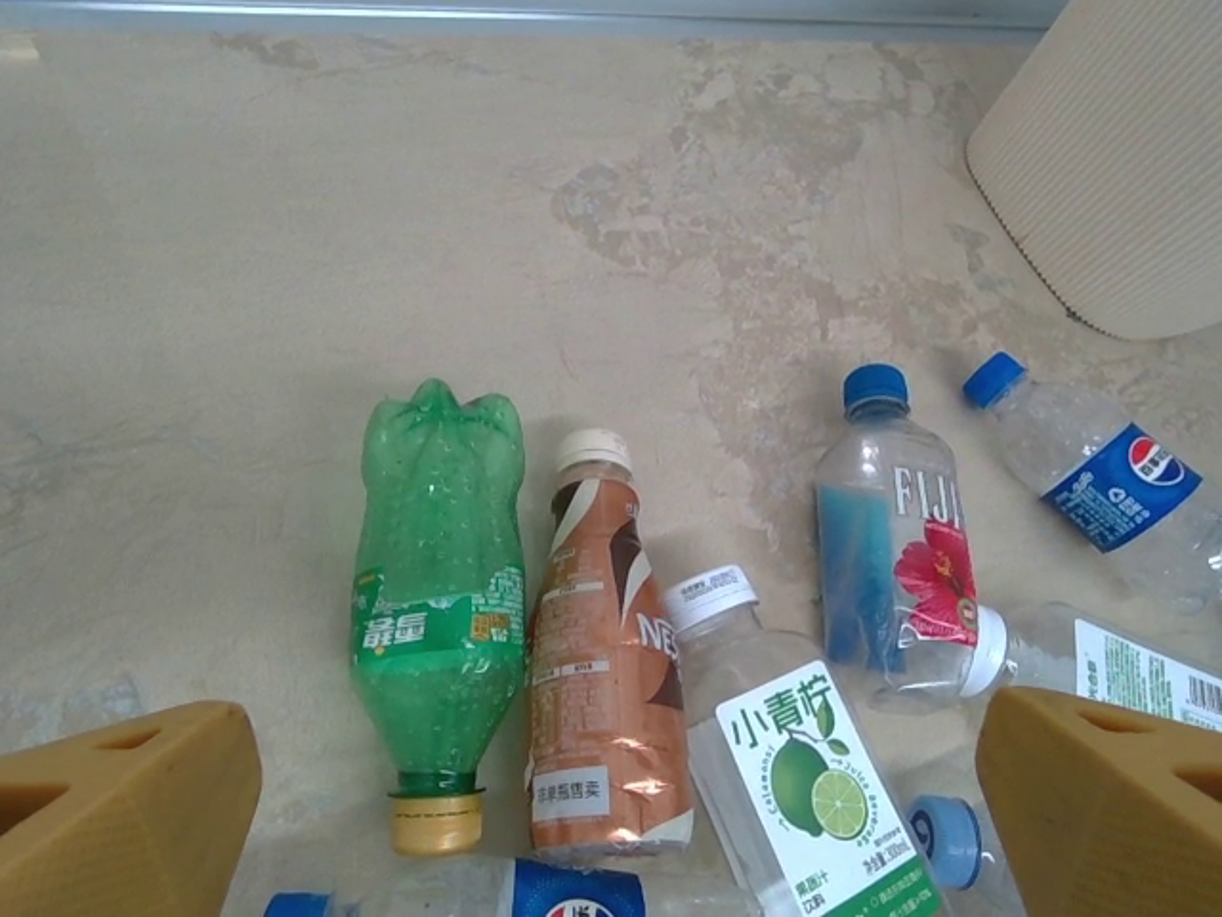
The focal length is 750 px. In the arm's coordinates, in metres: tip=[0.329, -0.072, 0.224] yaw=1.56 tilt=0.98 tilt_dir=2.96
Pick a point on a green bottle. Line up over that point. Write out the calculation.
Green bottle: at (440, 654)
Where the gripper would land: (473, 807)
Offset right in the picture ≈ -0.017 m
Offset up in the picture ≈ 0.044 m
Picture right, in the arm's axes = (cos(yaw), sin(yaw)) = (cos(1.56), sin(1.56)) = (0.011, 1.000)
Picture up, in the arm's axes = (-sin(yaw), cos(yaw)) = (-1.000, 0.011)
Move = offset right × picture right + offset up × picture up = -0.017 × (0.011, 1.000) + 0.044 × (-1.000, 0.011) = (-0.044, -0.017) m
Target = tip + move = (0.329, -0.072) + (-0.044, -0.017) = (0.285, -0.089) m
Distance to move = √((-0.044)² + (-0.017)²) = 0.047 m
Lined up before the move (within 0.02 m)? 0.047 ≥ 0.02, so no
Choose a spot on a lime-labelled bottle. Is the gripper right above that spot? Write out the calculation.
Lime-labelled bottle: at (808, 822)
Where the gripper would land: (473, 807)
Offset right in the picture ≈ 0.117 m
Offset up in the picture ≈ -0.003 m
Picture right, in the arm's axes = (cos(yaw), sin(yaw)) = (cos(1.56), sin(1.56)) = (0.011, 1.000)
Picture up, in the arm's axes = (-sin(yaw), cos(yaw)) = (-1.000, 0.011)
Move = offset right × picture right + offset up × picture up = 0.117 × (0.011, 1.000) + (-0.003) × (-1.000, 0.011) = (0.004, 0.117) m
Target = tip + move = (0.329, -0.072) + (0.004, 0.117) = (0.333, 0.045) m
Distance to move = √(0.004² + 0.117²) = 0.117 m
Lined up (within 0.02 m)? 0.117 ≥ 0.02, so no
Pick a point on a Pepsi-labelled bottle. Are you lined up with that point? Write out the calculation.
Pepsi-labelled bottle: at (1142, 507)
Where the gripper would land: (473, 807)
Offset right in the picture ≈ 0.309 m
Offset up in the picture ≈ 0.138 m
Picture right, in the arm's axes = (cos(yaw), sin(yaw)) = (cos(1.56), sin(1.56)) = (0.011, 1.000)
Picture up, in the arm's axes = (-sin(yaw), cos(yaw)) = (-1.000, 0.011)
Move = offset right × picture right + offset up × picture up = 0.309 × (0.011, 1.000) + 0.138 × (-1.000, 0.011) = (-0.135, 0.311) m
Target = tip + move = (0.329, -0.072) + (-0.135, 0.311) = (0.194, 0.239) m
Distance to move = √((-0.135)² + 0.311²) = 0.339 m
Lined up (within 0.02 m)? 0.339 ≥ 0.02, so no
